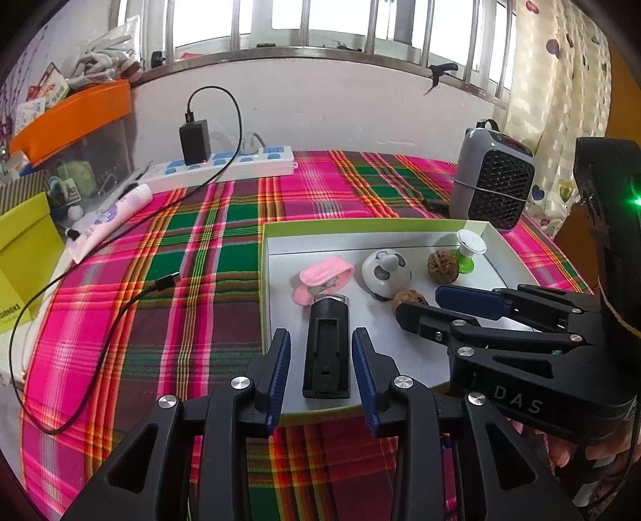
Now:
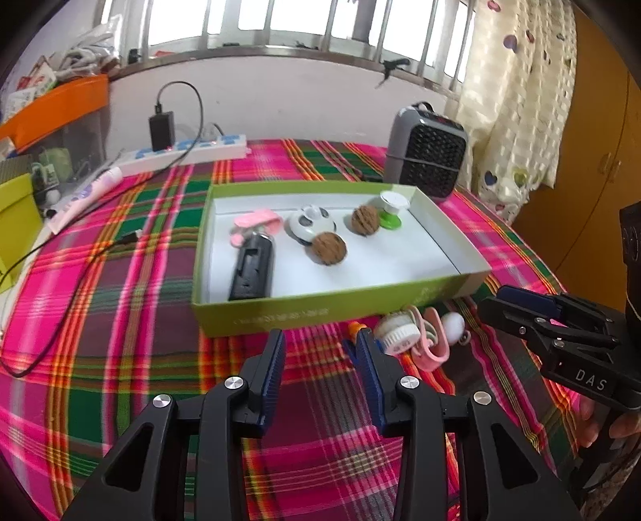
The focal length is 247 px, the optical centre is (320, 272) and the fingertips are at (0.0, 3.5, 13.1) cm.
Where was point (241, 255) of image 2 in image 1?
[314, 327]
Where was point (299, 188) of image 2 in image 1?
[366, 226]
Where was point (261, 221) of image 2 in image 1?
[333, 275]
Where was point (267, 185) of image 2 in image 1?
[330, 222]
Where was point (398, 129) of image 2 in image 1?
[469, 152]
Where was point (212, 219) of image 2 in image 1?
[267, 264]
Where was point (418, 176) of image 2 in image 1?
[488, 207]
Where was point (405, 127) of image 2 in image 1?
[476, 151]
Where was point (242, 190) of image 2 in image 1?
[301, 227]
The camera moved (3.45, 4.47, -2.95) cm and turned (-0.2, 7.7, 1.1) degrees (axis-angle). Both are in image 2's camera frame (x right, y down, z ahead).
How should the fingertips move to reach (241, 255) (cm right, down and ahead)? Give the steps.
Same point in image 1: (314, 327)
Lens distortion: small
With the camera's turn undone = (314, 327) rotated by (0.2, -7.7, -1.1) degrees = (282, 327)
Parallax in y = 327 - 255 = 72 px
Pixels from centre = 327 - 272 = 55 px
Depth = (focal length * move down - pixels from centre * move ahead) / parallax = (247 * 4.47 - 55 * (-2.95)) / 72 = (1104.09 - (-162.25)) / 72 = 1266.34 / 72 = 17.6 cm
Right of the camera ~ -5.8 cm
Down from the camera ~ -1.3 cm
Offset = (right, down, depth) - fingertips = (-5.8, -1.3, 17.6) - (0.0, 3.5, 13.1) = (-5.8, -4.8, 4.5) cm
Between the fingers? no
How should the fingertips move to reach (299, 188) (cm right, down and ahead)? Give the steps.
Same point in image 1: (366, 226)
Lens distortion: too large to triangulate
Depth ~ 24.1 cm
Right of the camera ~ -2.2 cm
Down from the camera ~ -8.5 cm
Offset = (right, down, depth) - fingertips = (-2.2, -8.5, 24.1) - (0.0, 3.5, 13.1) = (-2.2, -12.0, 11.0) cm
Between the fingers? no
